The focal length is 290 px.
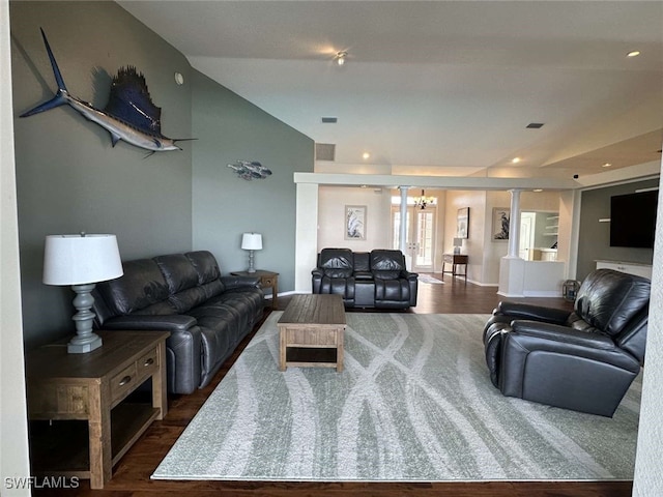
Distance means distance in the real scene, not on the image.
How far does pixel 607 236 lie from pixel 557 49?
4.14 metres

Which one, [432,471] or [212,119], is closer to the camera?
[432,471]

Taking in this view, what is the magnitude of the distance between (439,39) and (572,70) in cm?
218

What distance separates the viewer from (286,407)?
2061mm

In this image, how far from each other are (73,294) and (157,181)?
182 cm

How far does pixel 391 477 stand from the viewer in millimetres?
1491

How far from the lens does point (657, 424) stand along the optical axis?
1.01 metres

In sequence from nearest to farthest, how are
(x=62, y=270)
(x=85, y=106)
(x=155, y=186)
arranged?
1. (x=62, y=270)
2. (x=85, y=106)
3. (x=155, y=186)

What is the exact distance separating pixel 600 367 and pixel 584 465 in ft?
2.20

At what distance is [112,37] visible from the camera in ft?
9.02

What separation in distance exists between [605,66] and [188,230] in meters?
5.78

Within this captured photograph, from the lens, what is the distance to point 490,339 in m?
2.38

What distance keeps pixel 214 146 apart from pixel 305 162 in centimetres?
180

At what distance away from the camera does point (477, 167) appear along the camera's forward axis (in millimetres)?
7211

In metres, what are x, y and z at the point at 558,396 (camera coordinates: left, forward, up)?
(-1.61, 2.09, -1.05)

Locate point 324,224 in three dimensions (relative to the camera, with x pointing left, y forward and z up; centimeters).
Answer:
(18, 777, 64)

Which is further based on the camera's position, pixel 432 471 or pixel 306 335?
pixel 306 335

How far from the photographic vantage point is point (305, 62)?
3.73m

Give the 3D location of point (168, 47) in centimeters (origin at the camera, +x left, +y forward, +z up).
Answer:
(201, 362, 248)

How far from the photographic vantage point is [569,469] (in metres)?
1.58

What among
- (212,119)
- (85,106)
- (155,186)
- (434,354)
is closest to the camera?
(85,106)

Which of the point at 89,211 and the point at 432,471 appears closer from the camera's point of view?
the point at 432,471

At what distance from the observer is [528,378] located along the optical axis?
2.14 m
